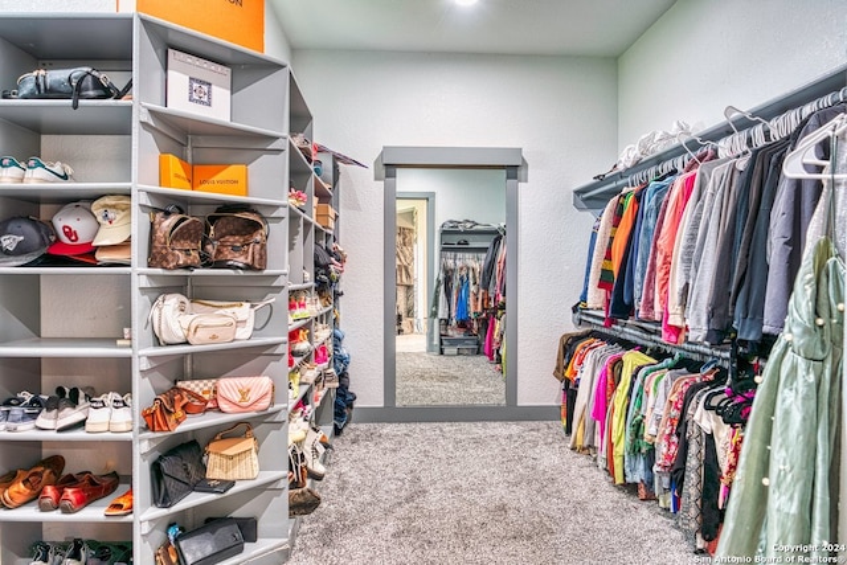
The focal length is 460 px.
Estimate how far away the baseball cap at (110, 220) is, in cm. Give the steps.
Edges: (110, 195), (110, 245)
Physical size ~ 18.2 cm
Size in pixels = 245 - 195 = 50 px
Distance = focal length * physical size / size in pixels = 460 * 18.2 / 50 = 167.4 cm
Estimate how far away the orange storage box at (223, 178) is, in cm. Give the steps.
Edges: (192, 180), (248, 180)
Physical size ~ 22.7 cm
Size in pixels = 248 - 192 = 56 px
Distance = focal length * physical size / size in pixels = 460 * 22.7 / 56 = 186.5 cm
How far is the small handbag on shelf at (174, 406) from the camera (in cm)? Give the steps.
Edges: (146, 429), (201, 395)
Physical size ~ 22.9 cm
Size in pixels = sqrt((201 - 146)**2 + (429 - 395)**2) = 65 px
Distance = focal length * physical size / size in pixels = 460 * 22.9 / 65 = 162.1 cm
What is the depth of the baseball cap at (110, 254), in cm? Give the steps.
Edges: (94, 253), (131, 253)
Physical size ~ 13.0 cm
Size in pixels = 131 - 94 = 37 px
Distance = focal length * physical size / size in pixels = 460 * 13.0 / 37 = 161.6 cm
